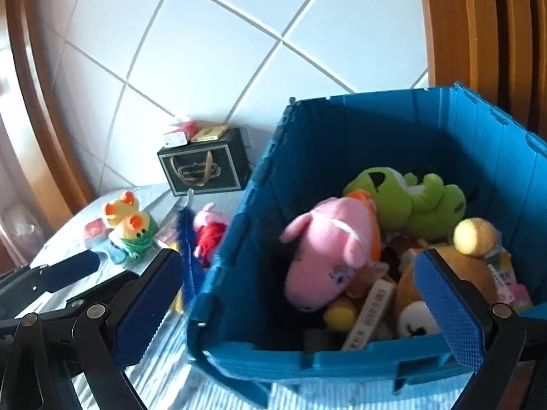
Which direction, right or left, in the image should the pink plush at pixel column 336, row 232 be carried to place it onto the green plush at pixel column 427, row 210? Right.
Suppose the lens is sharp at the distance of the pink plush at pixel column 336, row 232. Is the green plush at pixel column 427, row 210 blurry from being behind the focus or in front of the focus? Behind the focus.
Turn this photo 90° to the right: does the green plush at pixel column 427, row 210 end up below or above the pink plush at pixel column 336, row 232? Below.
